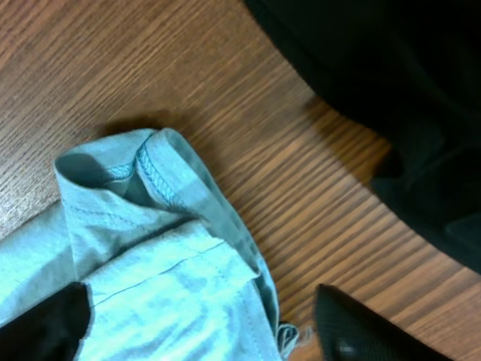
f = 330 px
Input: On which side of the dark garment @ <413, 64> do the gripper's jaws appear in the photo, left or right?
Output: Left.
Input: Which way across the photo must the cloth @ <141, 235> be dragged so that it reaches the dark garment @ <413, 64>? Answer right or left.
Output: Right.
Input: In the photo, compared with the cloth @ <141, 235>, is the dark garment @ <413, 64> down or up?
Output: Up.
